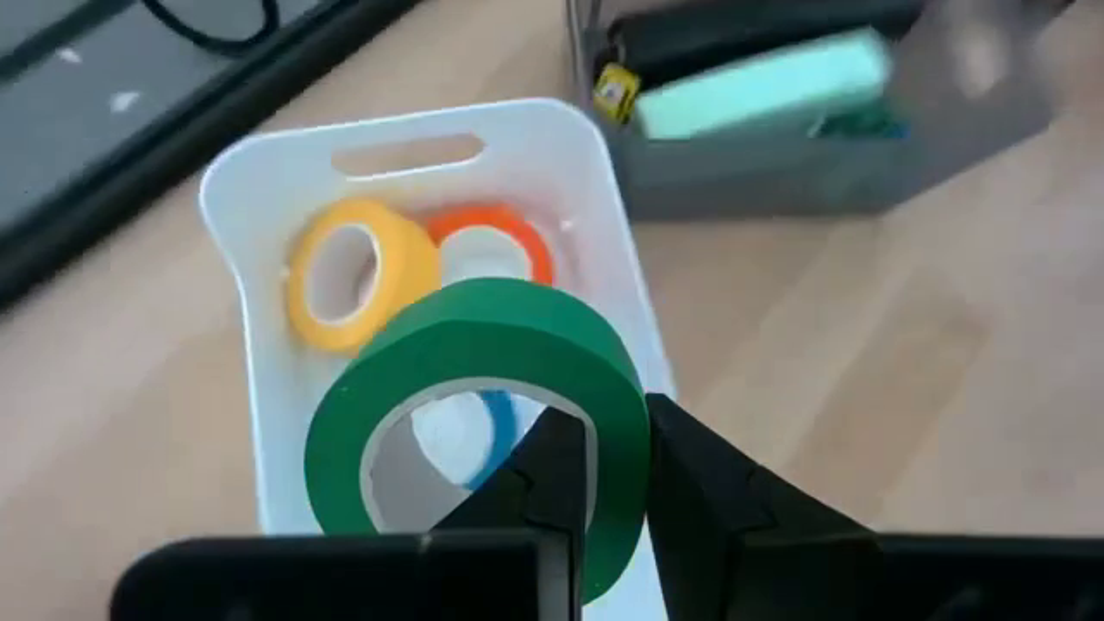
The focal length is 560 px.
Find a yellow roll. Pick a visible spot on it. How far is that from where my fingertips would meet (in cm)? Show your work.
Where the fingertips would meet: at (608, 414), depth ~ 11.0 cm
Yellow roll: at (347, 295), depth ~ 22.4 cm
Ahead = object depth - fingertip depth = 22.4 - 11.0 = 11.4 cm
Right of the fingertips ~ -9.4 cm
Down from the fingertips ~ -2.7 cm
Distance = sqrt(ahead**2 + right**2 + down**2) = sqrt(11.4**2 + (-9.4)**2 + (-2.7)**2) = 15.0 cm
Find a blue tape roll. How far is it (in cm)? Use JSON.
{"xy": [504, 416], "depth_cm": 22.9}
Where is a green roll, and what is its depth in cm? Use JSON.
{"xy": [495, 333], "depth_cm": 9.4}
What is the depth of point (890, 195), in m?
0.283
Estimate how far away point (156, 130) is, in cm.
26.2
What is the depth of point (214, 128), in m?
0.268
